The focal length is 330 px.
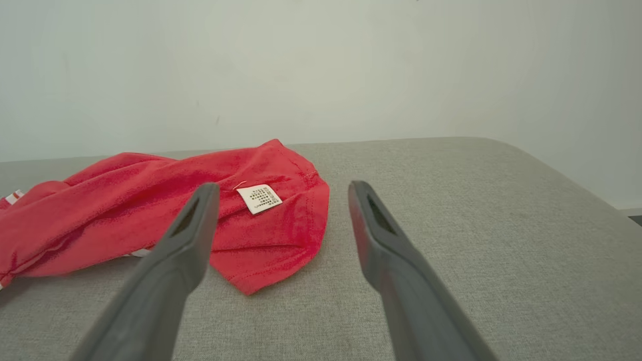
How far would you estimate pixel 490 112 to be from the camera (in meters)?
0.67

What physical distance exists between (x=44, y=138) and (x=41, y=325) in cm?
59.3

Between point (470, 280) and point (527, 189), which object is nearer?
point (470, 280)

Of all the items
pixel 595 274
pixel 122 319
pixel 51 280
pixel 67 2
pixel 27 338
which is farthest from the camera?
pixel 67 2

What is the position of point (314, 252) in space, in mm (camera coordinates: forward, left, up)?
(246, 5, -54)

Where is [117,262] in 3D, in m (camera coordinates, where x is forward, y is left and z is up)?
(0.253, 0.168, -0.068)

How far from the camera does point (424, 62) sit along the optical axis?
2.036 ft

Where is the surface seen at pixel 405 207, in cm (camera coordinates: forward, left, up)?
(32.9, -8.4, -2.6)

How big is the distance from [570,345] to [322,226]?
0.18m

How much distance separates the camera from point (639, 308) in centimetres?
23.2

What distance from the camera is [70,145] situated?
633 mm

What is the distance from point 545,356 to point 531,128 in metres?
0.61

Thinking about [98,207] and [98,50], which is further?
[98,50]

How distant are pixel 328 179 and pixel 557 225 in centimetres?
22.3

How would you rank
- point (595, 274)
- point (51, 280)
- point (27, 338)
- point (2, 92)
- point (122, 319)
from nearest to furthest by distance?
point (122, 319) < point (27, 338) < point (51, 280) < point (595, 274) < point (2, 92)

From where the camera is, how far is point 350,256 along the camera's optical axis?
0.27 meters

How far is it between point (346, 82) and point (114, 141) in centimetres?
48.7

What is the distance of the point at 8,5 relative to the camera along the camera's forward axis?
514 mm

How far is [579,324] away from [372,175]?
0.739ft

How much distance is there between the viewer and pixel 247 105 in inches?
24.70

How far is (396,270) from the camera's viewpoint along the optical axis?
78mm

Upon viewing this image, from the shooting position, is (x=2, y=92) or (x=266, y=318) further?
(x=2, y=92)

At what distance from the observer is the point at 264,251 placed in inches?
9.61
